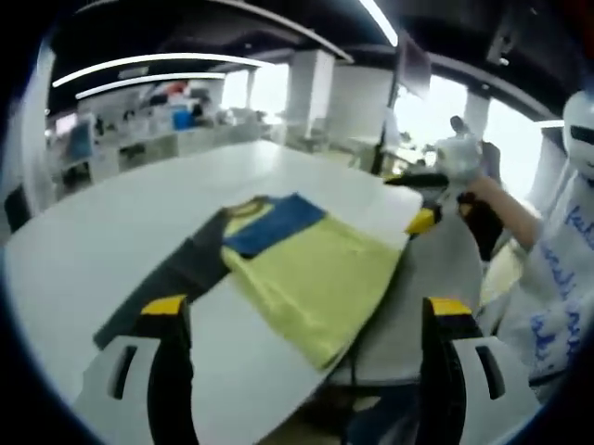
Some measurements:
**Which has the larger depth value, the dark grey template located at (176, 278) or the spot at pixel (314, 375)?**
the dark grey template located at (176, 278)

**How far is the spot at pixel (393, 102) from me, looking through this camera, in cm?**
104.9 centimeters

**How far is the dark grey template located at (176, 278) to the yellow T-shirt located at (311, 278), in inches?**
10.1 inches

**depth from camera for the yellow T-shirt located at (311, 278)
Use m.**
0.358 meters

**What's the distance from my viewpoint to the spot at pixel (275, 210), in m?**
0.553 meters

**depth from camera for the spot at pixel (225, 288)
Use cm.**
30.9 centimeters

